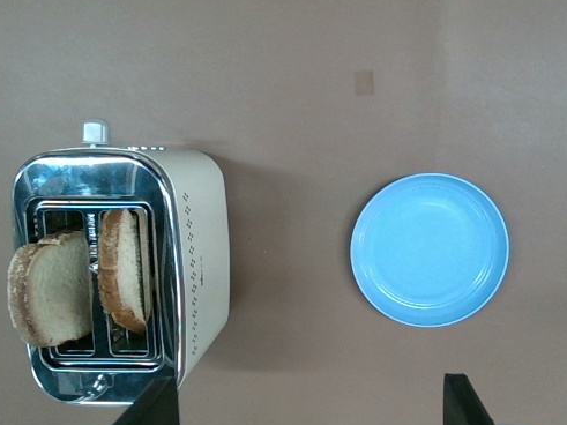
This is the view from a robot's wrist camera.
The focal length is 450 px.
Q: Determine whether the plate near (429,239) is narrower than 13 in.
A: yes
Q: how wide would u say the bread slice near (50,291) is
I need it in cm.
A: 7.0
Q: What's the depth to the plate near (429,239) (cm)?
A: 57.7
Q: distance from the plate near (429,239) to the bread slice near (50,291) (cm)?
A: 41.5
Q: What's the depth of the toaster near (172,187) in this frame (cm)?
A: 40.8
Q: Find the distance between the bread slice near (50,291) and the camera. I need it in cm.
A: 39.1
